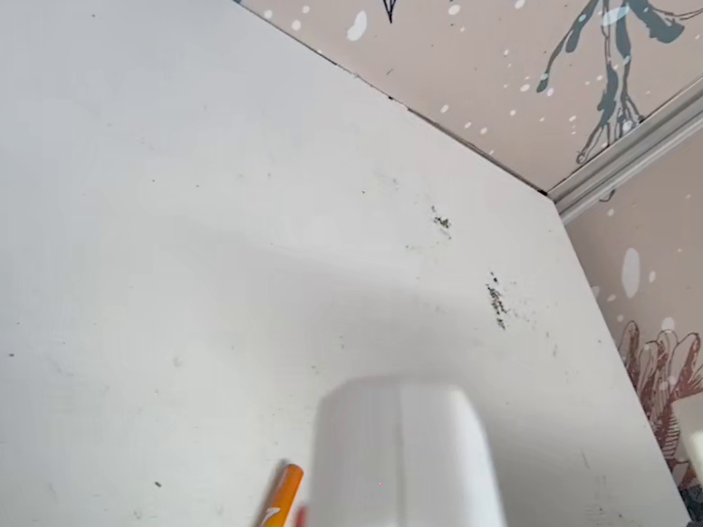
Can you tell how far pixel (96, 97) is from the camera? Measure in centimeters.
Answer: Around 36.4 centimeters.
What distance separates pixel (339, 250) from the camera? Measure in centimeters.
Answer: Roughly 45.1 centimeters.
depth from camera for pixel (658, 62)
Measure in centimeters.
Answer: 77.7 centimeters, roughly.
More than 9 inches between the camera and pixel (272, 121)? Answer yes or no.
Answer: yes
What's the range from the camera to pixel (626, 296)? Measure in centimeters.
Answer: It's 84.6 centimeters away.
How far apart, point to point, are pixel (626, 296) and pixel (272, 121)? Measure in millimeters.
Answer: Around 599 millimeters.
